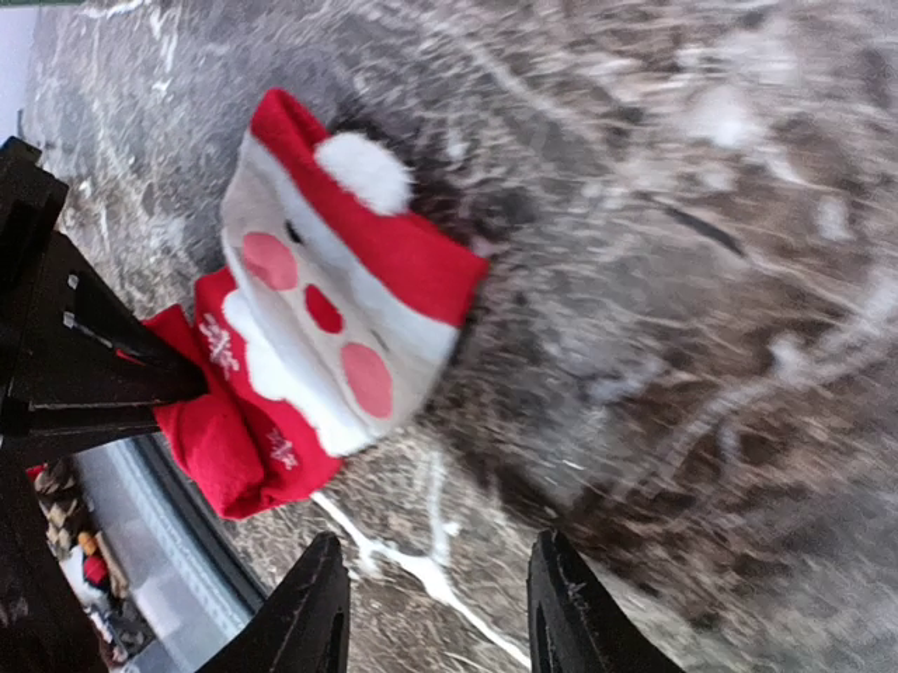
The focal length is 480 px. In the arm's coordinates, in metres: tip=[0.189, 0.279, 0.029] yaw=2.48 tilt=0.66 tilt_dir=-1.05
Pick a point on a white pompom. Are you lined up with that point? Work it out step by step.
White pompom: at (366, 168)
Spot straight below the gripper: (490, 532)
Gap right in the image ~ -0.027 m
Gap up in the image ~ 0.085 m
Image right, in the arm's axes = (cos(yaw), sin(yaw)) = (cos(2.48), sin(2.48)) = (-0.789, 0.614)
Image up, in the arm's axes = (-sin(yaw), cos(yaw)) = (-0.614, -0.789)
Move = gap right * image right + gap up * image up = -0.027 * (-0.789, 0.614) + 0.085 * (-0.614, -0.789) = (-0.031, -0.084) m
Target = tip + move = (0.189, 0.279) + (-0.031, -0.084) = (0.158, 0.195) m
Distance to move = sqrt((-0.031)**2 + (-0.084)**2) = 0.090 m
Lined up (within 0.02 m)? 0.090 >= 0.02, so no
